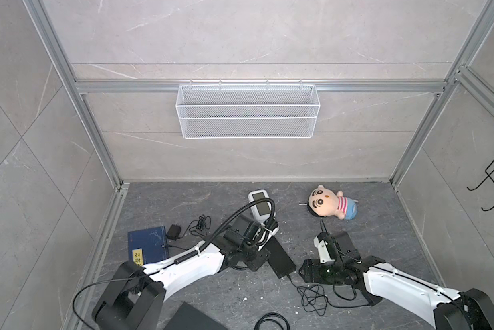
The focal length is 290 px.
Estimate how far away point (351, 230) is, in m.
1.08
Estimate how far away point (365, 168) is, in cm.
123.9
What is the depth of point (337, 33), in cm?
83.1
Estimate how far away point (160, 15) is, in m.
0.80
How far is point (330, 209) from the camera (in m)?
1.06
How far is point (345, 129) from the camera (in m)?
1.08
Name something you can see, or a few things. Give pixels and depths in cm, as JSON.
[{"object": "thin black power adapter cable", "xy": [314, 299], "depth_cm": 90.0}, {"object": "cartoon boy plush doll", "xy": [323, 201], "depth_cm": 105.4}, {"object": "coiled thick black cable", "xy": [273, 316], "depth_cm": 87.3}, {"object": "white wire mesh basket", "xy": [283, 114], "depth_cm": 90.4}, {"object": "black adapter with thin cord", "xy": [199, 228], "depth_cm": 107.3}]
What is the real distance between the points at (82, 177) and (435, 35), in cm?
119.5
